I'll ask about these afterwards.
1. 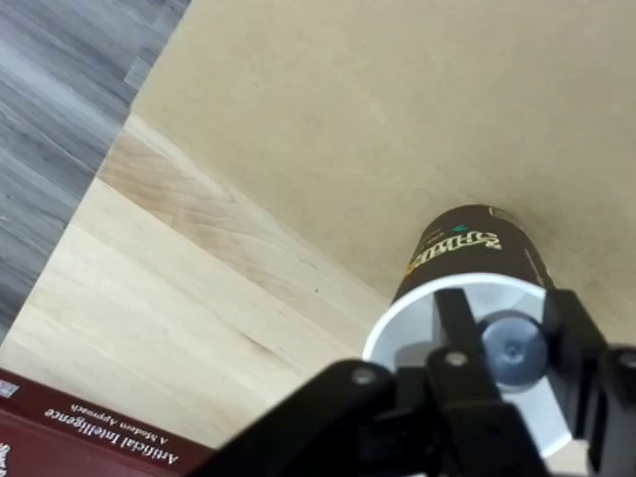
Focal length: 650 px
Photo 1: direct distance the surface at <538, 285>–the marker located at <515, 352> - 4cm
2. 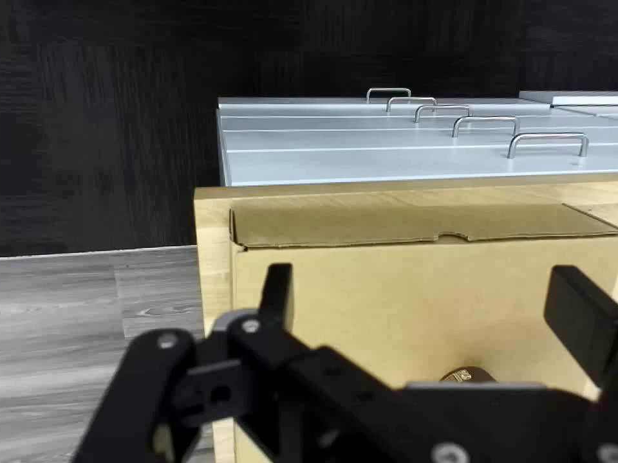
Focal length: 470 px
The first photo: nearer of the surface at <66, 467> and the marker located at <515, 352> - The marker located at <515, 352>
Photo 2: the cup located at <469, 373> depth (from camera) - 38cm
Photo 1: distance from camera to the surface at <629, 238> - 31cm
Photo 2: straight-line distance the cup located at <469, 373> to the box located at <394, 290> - 10cm
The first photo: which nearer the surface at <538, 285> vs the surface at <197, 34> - The surface at <538, 285>
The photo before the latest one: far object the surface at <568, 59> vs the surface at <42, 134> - The surface at <42, 134>
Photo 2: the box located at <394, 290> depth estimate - 35cm
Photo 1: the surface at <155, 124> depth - 34cm
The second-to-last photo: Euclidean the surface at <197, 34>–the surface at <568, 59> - 17cm
